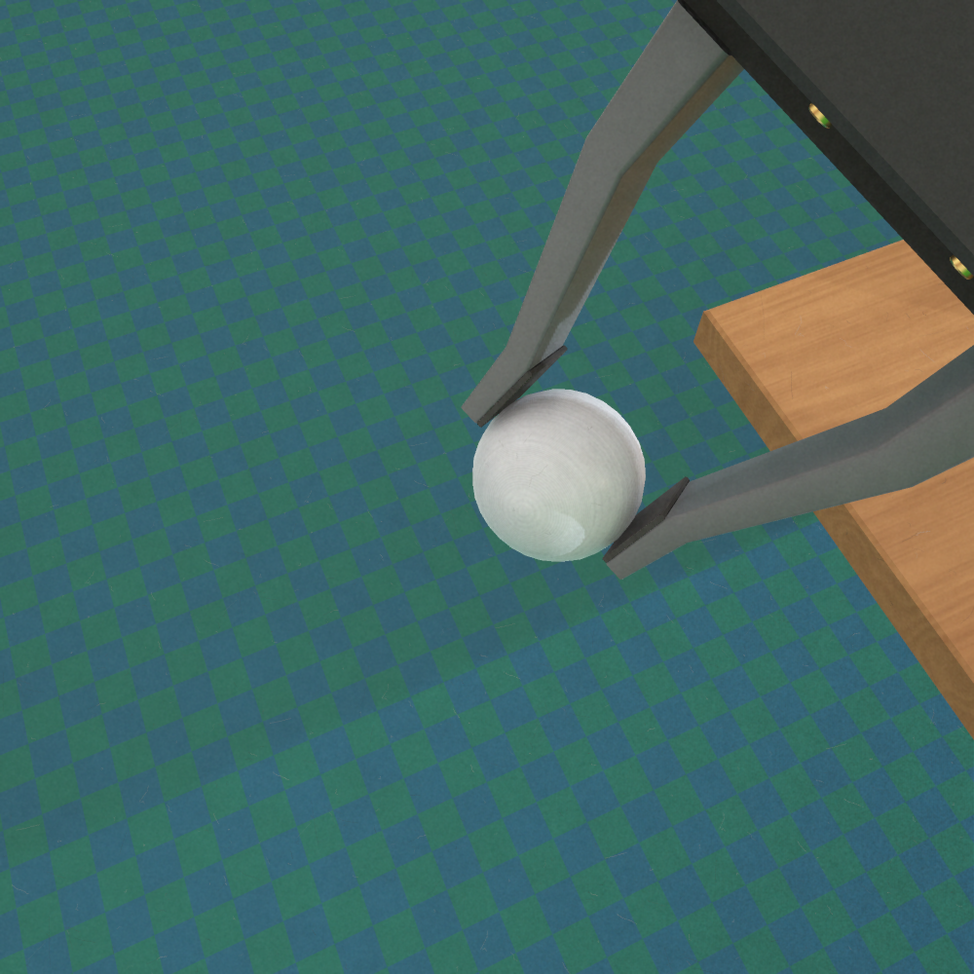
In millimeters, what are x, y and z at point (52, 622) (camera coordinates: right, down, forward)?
(-613, 191, 1257)

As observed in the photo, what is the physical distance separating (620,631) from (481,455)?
1.08 m

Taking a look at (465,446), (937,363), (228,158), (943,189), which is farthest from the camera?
(228,158)

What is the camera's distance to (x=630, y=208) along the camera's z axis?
197 millimetres

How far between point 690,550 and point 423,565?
15.56 inches

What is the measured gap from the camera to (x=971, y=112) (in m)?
0.13

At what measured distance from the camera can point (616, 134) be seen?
0.559ft

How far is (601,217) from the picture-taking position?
17.9cm

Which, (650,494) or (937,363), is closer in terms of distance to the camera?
(937,363)

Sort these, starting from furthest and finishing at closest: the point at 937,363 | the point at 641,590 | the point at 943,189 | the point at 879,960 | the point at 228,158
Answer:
the point at 228,158 > the point at 641,590 > the point at 879,960 > the point at 937,363 > the point at 943,189

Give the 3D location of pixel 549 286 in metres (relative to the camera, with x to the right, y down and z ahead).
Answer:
(0.013, -0.043, 0.190)

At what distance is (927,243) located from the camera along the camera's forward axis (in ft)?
0.51

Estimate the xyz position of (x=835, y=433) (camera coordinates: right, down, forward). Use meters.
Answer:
(0.076, -0.012, 0.194)

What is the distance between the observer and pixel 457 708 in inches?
47.35

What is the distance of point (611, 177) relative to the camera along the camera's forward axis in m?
0.17

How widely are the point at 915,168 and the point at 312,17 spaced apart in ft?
6.90

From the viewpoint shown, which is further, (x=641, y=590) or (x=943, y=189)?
(x=641, y=590)

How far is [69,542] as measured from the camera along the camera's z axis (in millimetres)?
1319

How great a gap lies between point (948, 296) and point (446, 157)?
1394mm

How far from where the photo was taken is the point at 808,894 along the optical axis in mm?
1094

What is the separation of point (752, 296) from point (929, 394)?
32.8 cm

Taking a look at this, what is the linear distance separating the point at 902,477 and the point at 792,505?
0.02 m
